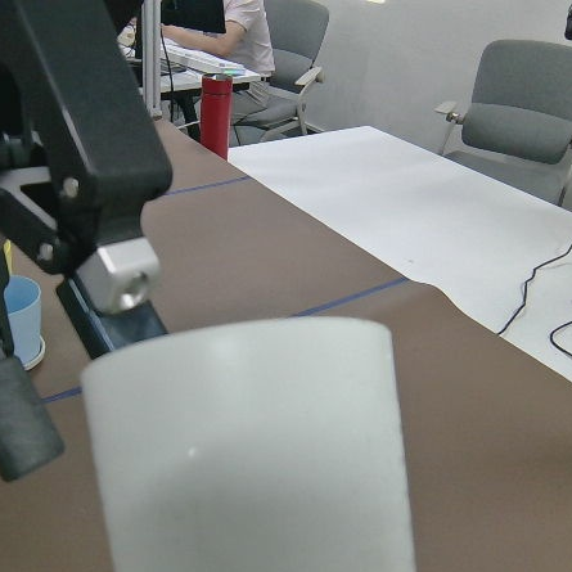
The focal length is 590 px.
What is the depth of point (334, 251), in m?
0.90
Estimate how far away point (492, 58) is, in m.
2.40
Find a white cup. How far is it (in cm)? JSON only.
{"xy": [248, 450], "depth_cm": 11.3}
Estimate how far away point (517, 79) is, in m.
2.37
